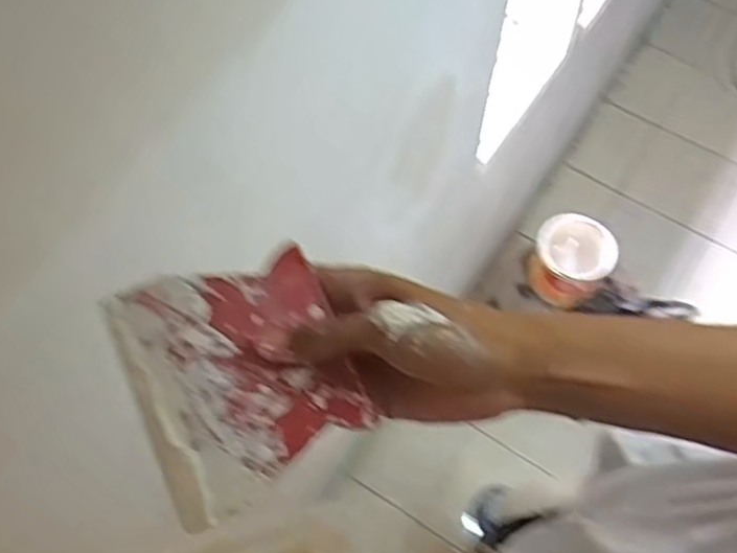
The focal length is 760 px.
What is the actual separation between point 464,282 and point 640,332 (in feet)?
3.470

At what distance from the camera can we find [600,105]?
2.459 m

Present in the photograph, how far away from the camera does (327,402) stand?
0.383 metres

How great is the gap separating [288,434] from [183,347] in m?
0.070

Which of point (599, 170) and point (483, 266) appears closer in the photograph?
point (483, 266)

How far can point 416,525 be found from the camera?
6.254ft

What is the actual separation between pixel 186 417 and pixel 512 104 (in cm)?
170.1

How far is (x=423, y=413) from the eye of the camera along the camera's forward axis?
0.408m

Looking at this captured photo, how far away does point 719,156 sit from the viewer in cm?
249.9

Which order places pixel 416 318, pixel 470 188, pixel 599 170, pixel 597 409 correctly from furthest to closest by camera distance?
pixel 599 170 > pixel 470 188 > pixel 597 409 > pixel 416 318

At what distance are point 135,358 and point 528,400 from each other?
0.202m

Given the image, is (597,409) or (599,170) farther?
(599,170)

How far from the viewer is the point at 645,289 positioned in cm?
261.1

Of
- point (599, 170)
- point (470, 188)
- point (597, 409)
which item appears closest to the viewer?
point (597, 409)

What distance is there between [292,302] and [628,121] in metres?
2.333

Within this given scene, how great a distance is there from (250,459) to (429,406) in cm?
9.6

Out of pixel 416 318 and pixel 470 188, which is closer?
pixel 416 318

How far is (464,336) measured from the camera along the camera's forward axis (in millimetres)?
367

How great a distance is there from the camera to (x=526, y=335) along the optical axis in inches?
15.01

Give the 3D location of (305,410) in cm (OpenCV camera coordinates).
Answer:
(-3.1, 6.7, 38.0)

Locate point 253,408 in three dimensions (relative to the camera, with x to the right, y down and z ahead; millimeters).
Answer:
(-57, 65, 379)

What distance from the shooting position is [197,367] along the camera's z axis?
38.5cm

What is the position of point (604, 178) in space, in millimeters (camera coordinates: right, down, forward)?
(757, -315, 2425)
